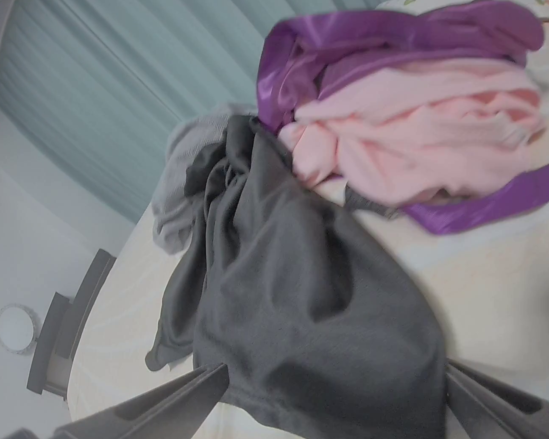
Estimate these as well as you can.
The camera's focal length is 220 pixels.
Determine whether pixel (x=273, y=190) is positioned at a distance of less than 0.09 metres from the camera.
nope
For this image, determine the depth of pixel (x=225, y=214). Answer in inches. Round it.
It's about 7 inches away.
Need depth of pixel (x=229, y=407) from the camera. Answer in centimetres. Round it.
11 centimetres from the camera.
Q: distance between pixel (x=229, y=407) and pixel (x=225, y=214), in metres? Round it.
They're about 0.14 metres apart.
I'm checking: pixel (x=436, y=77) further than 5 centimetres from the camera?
yep
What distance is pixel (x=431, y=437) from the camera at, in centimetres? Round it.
Approximately 4 centimetres.
